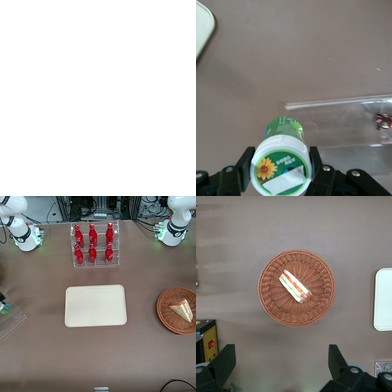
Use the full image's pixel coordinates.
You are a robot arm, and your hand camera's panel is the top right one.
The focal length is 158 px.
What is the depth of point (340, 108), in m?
0.41
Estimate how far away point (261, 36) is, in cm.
37.8
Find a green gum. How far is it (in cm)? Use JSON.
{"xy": [281, 164], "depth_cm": 13.1}
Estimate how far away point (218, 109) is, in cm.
41.8
